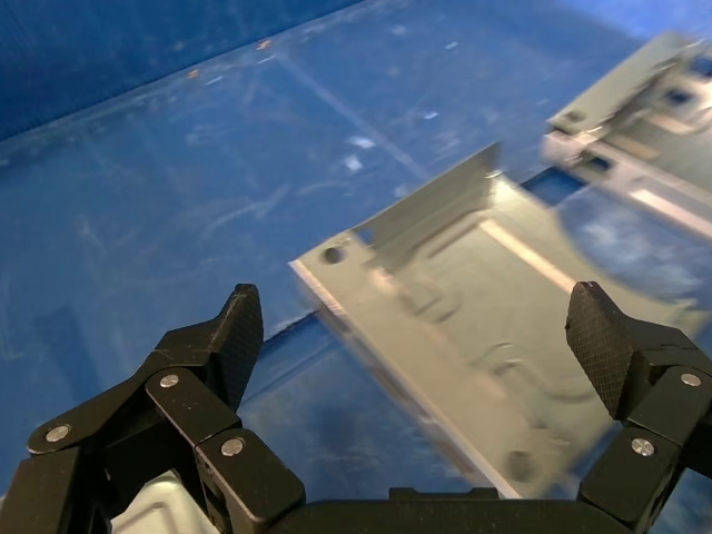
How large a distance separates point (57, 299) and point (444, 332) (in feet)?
0.535

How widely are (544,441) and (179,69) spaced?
0.989 feet

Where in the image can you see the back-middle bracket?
(493, 302)

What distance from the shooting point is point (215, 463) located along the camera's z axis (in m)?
0.082

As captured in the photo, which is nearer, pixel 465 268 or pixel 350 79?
pixel 465 268

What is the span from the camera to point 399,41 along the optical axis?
0.317 m

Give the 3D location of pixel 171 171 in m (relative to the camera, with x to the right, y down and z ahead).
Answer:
(-0.094, -0.049, 0.255)

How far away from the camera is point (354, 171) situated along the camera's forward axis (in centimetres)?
24.2

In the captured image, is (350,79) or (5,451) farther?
(350,79)

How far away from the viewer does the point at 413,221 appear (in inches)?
7.92

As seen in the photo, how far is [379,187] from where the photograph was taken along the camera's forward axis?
0.234m

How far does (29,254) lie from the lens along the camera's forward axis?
0.756 ft

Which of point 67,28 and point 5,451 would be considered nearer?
point 5,451

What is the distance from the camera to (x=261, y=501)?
73 mm

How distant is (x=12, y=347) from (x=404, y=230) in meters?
0.163

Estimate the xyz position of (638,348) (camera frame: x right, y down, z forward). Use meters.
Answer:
(0.069, 0.020, 0.113)

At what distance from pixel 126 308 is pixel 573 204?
0.198 m

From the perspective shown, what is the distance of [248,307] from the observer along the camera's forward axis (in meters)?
0.149
